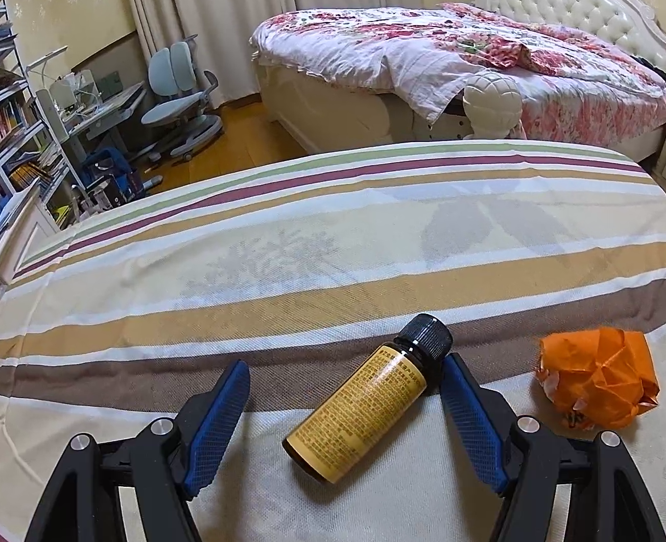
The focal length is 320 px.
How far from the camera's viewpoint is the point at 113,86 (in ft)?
5.596

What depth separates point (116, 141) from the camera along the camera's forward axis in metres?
1.859

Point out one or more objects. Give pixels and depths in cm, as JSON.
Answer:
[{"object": "crumpled orange bag", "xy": [597, 381], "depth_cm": 6.5}, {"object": "striped tablecloth", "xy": [289, 265], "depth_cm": 16.8}, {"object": "brown bottle", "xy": [365, 409], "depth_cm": 9.3}]

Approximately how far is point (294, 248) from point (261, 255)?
20mm

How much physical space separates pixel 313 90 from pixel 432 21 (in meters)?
0.574

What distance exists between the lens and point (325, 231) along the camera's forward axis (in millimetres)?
181

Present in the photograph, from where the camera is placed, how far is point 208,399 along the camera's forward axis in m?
0.088

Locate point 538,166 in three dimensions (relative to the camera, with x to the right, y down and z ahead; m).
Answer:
(0.160, -0.084, 0.199)

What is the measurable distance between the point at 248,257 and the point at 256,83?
263.5cm

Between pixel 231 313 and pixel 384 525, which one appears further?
pixel 231 313

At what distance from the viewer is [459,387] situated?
93 mm

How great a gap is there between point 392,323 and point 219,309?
0.289ft

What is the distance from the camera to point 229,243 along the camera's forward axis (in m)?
0.189

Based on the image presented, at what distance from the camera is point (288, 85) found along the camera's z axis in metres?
1.299

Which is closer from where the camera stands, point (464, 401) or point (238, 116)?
point (464, 401)

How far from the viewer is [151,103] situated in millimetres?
1880

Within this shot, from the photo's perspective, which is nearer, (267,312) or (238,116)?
(267,312)

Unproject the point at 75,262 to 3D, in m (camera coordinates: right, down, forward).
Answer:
(-0.239, -0.011, 0.218)
